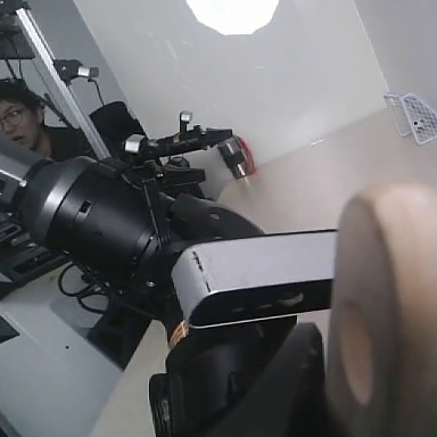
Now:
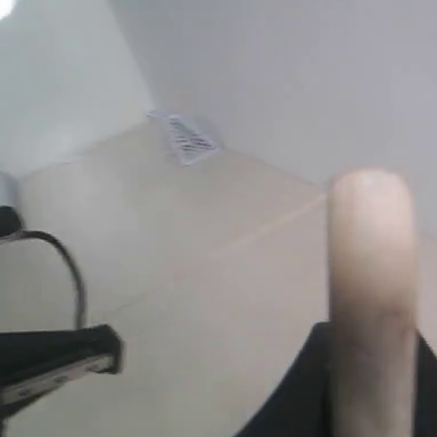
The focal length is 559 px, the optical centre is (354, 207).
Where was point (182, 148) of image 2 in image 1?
[417, 130]
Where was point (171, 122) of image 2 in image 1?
[406, 102]
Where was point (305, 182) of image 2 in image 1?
out of view
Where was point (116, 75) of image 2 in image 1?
[361, 64]
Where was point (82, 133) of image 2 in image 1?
[328, 119]
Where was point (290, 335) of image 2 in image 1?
out of view
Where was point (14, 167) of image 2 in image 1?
[272, 149]
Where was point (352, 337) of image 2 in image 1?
on the gripper
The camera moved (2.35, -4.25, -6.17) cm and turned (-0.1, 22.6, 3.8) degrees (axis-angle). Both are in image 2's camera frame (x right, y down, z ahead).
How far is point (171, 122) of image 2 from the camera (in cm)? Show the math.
Same point in image 1: (406, 102)
Lens distortion: small
With the camera's turn undone = (406, 102) rotated by (0.1, -22.6, -3.8) degrees = (173, 100)
Disparity in y = 100 − 122 = -22 px
Pixels from centre = 100 − 207 = -107 px
Depth = (focal length × move down − pixels from centre × move ahead) / disparity = (559 × (-4.25) − (-107) × (-6.17)) / (-22) = (-2375.75 − 660.19) / (-22) = -3035.94 / (-22) = 138.0 cm
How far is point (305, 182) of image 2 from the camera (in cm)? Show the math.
Same point in image 1: out of view, so can't triangulate
Estimated depth ≈ 99.6 cm
